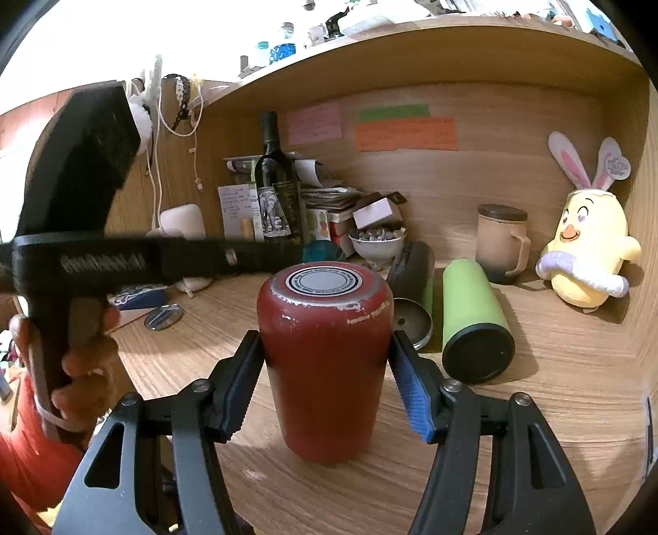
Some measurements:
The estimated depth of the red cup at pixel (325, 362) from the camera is 9 centimetres.
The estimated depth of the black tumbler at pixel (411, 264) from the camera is 31 centimetres.
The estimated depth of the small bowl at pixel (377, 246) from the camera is 44 centimetres.
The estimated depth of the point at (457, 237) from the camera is 44 centimetres.
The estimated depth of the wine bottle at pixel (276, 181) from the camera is 40 centimetres.
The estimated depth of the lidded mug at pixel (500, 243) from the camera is 32 centimetres.
